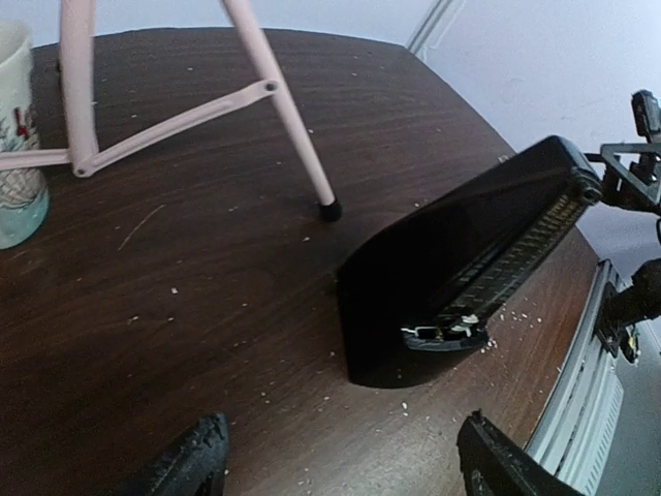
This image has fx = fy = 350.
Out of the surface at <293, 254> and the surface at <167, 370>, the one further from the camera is the surface at <293, 254>.
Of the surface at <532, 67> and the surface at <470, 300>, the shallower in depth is the surface at <470, 300>.
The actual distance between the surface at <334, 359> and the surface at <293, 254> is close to 0.092 meters.
